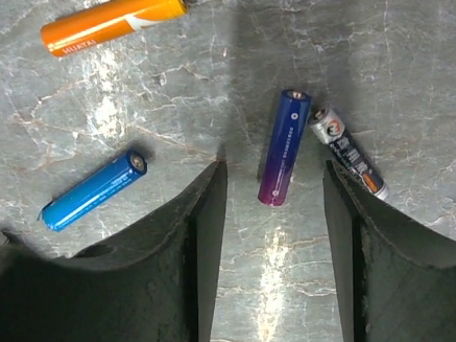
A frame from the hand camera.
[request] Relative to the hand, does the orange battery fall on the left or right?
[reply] left
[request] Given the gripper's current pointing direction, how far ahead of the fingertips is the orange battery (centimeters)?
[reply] 1.6 centimeters
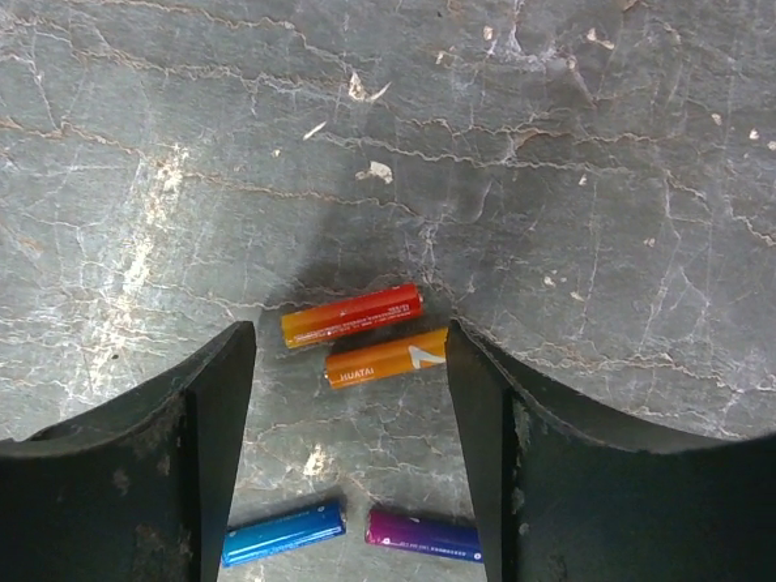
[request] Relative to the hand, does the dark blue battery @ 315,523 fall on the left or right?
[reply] left
